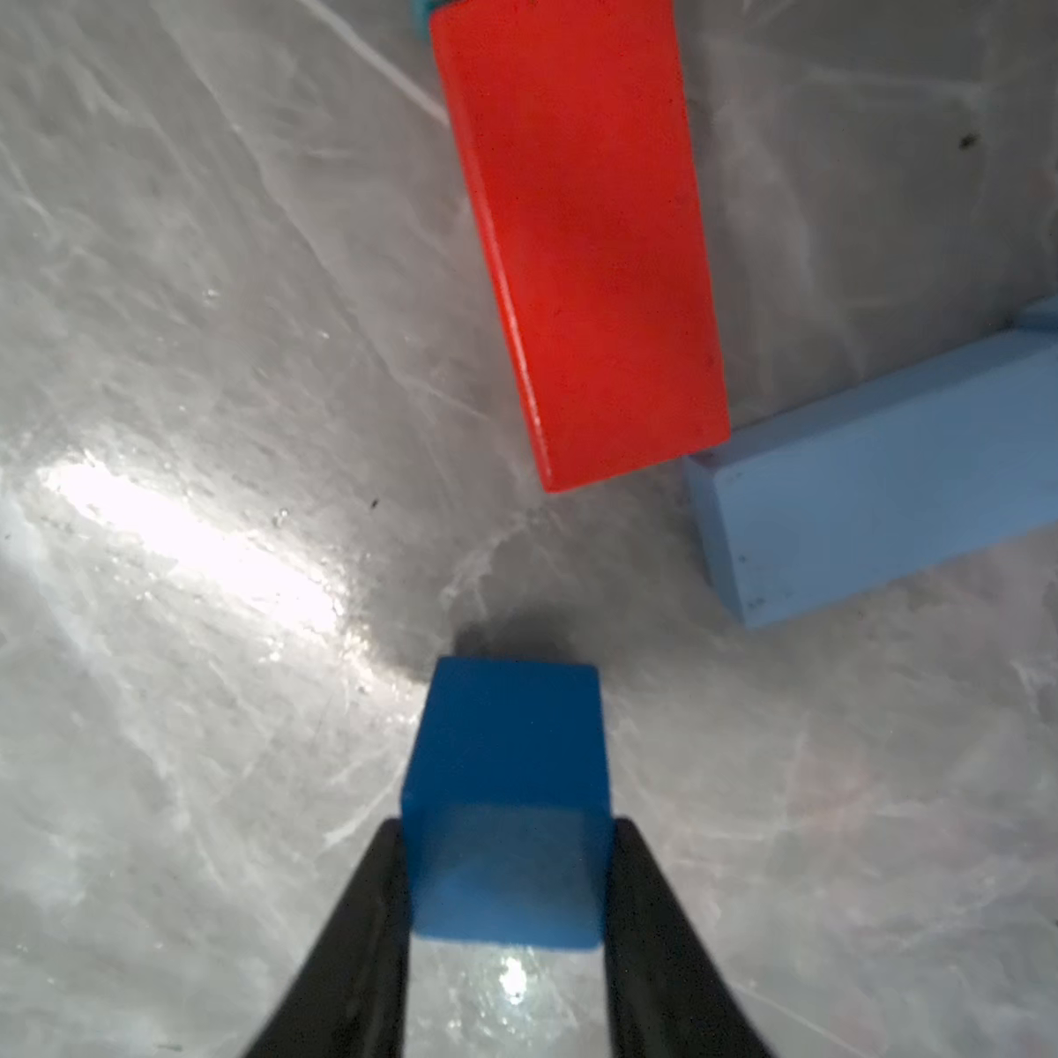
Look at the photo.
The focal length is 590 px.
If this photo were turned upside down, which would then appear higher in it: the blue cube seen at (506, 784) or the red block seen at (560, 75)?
the blue cube

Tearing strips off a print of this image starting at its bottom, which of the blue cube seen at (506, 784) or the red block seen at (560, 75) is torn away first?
the blue cube

